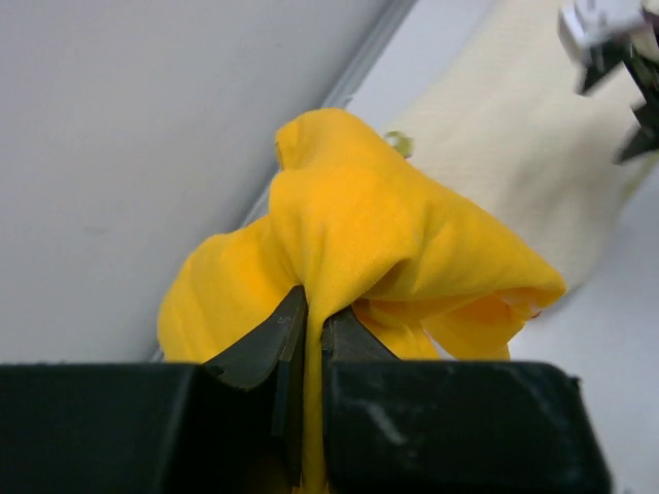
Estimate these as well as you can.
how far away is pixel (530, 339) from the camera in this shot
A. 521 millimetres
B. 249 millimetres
A. 521 millimetres
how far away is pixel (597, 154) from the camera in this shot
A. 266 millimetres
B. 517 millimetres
B. 517 millimetres
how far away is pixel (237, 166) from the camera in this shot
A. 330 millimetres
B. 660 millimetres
B. 660 millimetres
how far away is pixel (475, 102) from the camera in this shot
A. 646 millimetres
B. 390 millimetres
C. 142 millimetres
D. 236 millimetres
A. 646 millimetres
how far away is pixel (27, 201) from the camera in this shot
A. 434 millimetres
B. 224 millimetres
A. 434 millimetres
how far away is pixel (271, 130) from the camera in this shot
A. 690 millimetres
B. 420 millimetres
A. 690 millimetres
